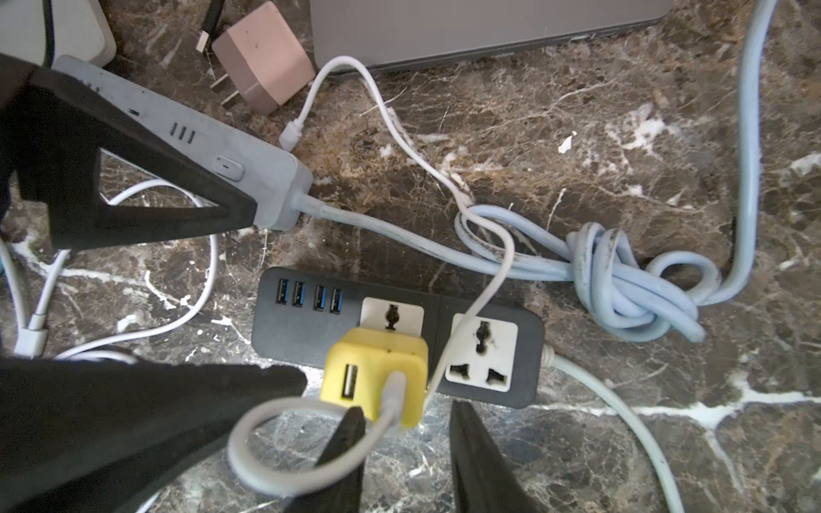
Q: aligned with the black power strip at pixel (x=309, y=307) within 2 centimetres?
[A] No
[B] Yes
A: A
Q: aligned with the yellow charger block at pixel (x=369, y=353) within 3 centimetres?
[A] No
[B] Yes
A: B
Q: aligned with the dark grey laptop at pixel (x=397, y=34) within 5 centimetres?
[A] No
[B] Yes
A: A
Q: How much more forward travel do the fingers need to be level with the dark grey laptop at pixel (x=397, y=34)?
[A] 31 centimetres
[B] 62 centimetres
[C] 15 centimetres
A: C
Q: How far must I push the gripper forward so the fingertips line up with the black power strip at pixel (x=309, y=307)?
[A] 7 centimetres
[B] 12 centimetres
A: A
